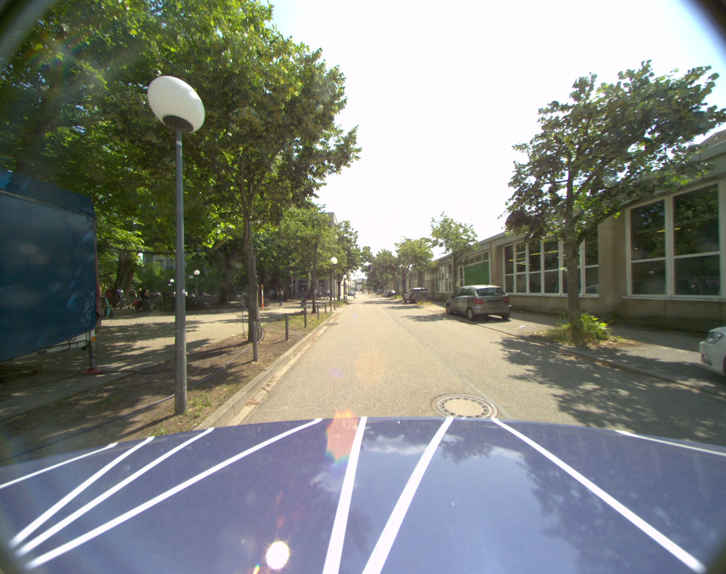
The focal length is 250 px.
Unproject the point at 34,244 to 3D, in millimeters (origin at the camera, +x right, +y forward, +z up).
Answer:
(-4683, 3616, 647)

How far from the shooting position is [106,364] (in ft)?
17.8

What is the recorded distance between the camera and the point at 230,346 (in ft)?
23.4

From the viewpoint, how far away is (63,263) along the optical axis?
3.97 m

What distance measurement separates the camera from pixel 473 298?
11.4 m

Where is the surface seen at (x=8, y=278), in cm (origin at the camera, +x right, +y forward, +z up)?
(-466, 334, 15)

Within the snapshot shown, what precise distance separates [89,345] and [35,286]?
1.28 meters

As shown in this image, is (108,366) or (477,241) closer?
(108,366)

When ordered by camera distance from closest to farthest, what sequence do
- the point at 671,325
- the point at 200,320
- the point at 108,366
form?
1. the point at 108,366
2. the point at 671,325
3. the point at 200,320

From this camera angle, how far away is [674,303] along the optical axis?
24.3 feet

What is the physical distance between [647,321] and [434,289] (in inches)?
932

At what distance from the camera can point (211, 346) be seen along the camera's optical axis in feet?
23.6

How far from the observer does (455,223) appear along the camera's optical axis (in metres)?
15.6

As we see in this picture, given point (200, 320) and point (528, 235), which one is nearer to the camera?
point (528, 235)

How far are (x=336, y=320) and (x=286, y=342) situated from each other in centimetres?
695

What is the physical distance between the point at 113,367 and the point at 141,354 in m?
1.12

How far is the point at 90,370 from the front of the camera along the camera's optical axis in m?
5.02

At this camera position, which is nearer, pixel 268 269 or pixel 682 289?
pixel 682 289

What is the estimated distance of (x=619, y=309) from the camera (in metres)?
8.84

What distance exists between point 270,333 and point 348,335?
2848 mm

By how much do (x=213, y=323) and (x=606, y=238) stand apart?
16358mm

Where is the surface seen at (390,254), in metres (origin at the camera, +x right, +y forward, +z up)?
(3.45, 33.23, 4.57)

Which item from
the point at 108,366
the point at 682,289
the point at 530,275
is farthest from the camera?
the point at 530,275
